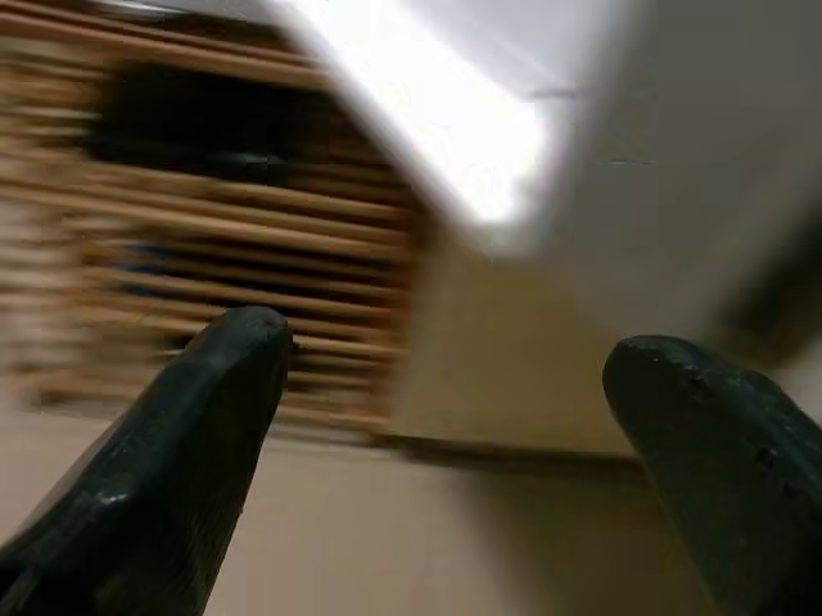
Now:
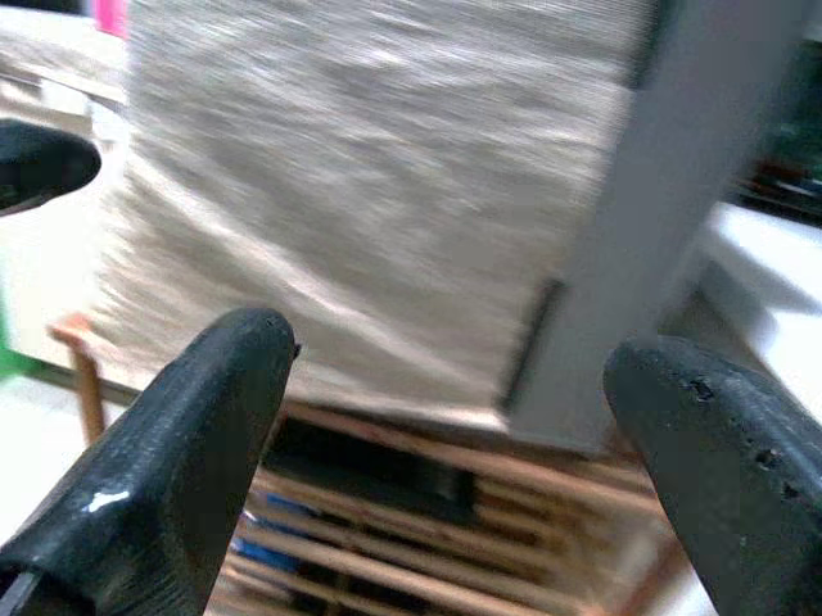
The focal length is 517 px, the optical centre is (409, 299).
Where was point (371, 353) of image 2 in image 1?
out of view
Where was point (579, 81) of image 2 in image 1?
out of view
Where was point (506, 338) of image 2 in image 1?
out of view
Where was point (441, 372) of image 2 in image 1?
out of view
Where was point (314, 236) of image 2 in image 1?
out of view
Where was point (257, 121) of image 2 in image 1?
out of view
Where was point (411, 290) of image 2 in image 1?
out of view
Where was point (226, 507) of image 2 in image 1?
on the gripper
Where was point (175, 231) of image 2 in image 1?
out of view
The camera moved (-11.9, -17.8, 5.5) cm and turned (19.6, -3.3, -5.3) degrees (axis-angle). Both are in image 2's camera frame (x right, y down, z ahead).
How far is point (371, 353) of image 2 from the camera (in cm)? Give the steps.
In image 1: out of view, so can't triangulate
Depth ≈ 38.8 cm
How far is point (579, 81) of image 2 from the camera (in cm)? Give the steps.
In image 1: out of view, so can't triangulate
Depth ≈ 30.3 cm
